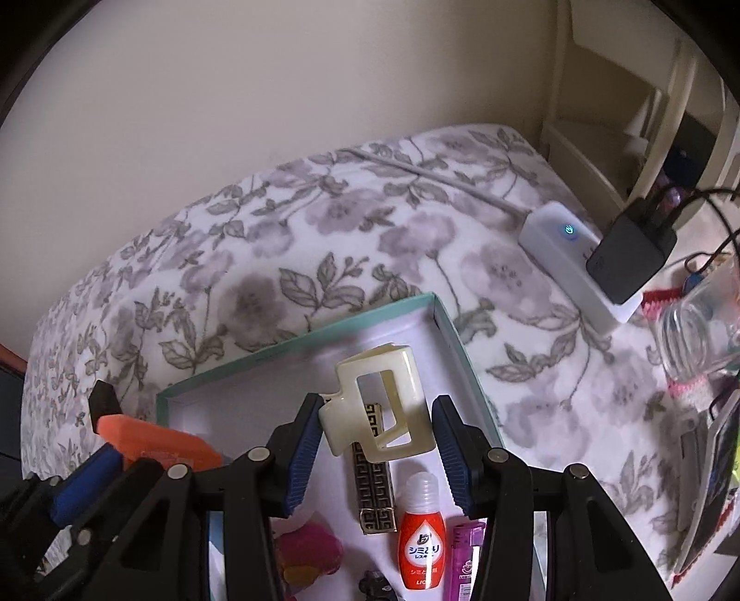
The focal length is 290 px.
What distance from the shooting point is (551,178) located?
246 mm

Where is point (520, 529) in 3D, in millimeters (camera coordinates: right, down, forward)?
(33, 47, 47)

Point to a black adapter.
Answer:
(631, 254)

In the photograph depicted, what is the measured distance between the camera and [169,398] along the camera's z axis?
7.24 inches

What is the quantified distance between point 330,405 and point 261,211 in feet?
0.830

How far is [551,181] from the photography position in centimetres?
24.5

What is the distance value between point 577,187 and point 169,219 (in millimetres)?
588

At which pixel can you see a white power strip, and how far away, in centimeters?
(569, 258), 17.3 centimeters

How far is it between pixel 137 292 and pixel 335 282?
0.913 feet

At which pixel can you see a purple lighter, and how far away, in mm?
[465,559], 118 mm

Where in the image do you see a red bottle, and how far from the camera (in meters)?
[423, 536], 0.122 meters

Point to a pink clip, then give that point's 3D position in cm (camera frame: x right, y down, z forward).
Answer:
(310, 550), at (-3.5, 12.1, 11.5)

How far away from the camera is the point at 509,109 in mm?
291

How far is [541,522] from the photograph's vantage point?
128 millimetres

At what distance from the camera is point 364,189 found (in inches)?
10.47

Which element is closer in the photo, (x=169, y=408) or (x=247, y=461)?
(x=247, y=461)

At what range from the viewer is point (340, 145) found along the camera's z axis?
321 millimetres

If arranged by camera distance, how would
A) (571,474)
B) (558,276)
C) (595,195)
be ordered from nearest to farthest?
(571,474), (558,276), (595,195)

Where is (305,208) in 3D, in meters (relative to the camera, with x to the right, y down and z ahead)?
(-0.071, -0.120, 0.267)

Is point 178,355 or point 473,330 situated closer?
point 473,330

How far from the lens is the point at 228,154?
293 mm

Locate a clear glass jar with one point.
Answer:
(698, 323)

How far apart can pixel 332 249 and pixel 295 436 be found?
18.2 cm
